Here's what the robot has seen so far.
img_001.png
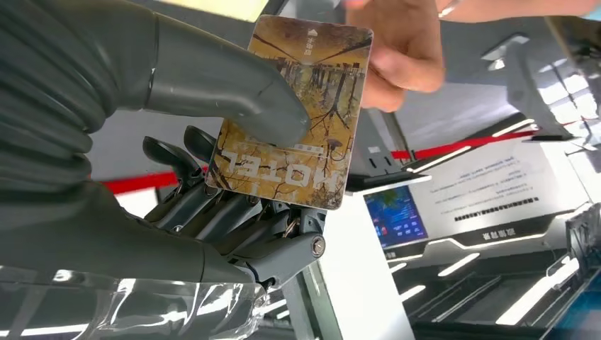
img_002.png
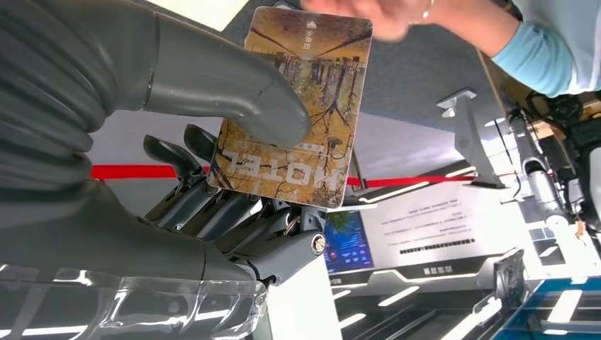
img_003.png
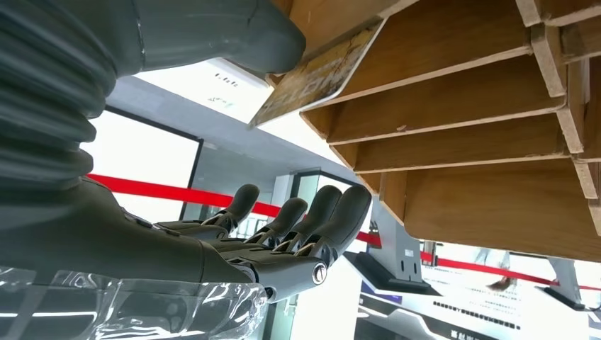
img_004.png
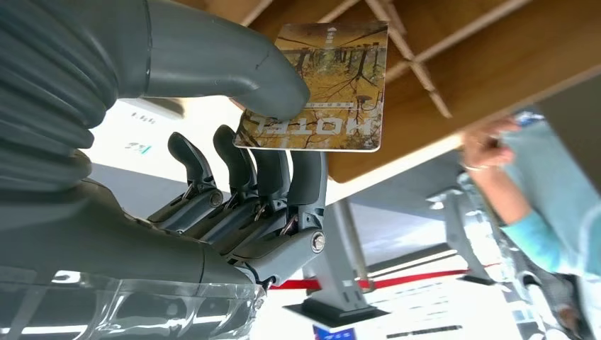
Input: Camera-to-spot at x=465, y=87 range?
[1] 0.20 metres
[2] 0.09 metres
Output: [1]
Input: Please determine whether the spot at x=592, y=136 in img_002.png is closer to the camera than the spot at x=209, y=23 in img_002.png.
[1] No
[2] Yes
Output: [1]
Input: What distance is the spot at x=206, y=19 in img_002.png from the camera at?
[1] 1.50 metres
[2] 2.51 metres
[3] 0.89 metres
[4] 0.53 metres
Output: [4]
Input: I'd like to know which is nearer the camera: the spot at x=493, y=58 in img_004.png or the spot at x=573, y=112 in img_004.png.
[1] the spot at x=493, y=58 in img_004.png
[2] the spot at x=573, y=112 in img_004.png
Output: [1]
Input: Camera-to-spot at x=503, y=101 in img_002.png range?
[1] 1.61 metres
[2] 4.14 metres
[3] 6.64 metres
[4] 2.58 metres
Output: [1]
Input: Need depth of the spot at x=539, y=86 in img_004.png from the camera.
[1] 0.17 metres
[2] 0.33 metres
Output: [1]
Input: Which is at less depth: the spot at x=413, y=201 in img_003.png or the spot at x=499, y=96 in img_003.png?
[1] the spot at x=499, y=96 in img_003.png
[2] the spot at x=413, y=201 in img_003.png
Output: [1]
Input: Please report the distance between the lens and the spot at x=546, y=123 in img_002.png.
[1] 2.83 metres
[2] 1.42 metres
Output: [2]
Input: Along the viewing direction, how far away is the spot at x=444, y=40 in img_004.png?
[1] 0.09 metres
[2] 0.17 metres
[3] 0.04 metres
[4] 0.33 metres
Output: [2]
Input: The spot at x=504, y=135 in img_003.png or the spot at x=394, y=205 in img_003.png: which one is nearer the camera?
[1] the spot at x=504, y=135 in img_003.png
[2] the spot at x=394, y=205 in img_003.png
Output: [1]
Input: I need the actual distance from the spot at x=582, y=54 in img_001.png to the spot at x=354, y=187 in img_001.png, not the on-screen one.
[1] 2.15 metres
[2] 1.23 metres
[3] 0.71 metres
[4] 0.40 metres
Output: [2]
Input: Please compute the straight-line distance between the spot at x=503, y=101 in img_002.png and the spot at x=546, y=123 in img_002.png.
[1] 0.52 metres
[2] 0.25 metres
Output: [2]
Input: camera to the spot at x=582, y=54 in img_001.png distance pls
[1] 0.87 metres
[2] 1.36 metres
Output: [2]
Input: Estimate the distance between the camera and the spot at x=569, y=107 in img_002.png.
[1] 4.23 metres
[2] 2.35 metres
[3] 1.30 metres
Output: [3]
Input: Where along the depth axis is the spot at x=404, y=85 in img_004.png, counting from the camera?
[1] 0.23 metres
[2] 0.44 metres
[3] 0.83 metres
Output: [1]
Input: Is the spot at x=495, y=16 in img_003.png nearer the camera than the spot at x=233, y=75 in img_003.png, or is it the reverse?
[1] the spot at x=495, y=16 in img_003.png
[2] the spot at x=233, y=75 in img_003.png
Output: [1]
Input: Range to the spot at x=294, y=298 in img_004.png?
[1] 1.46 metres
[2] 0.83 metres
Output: [1]
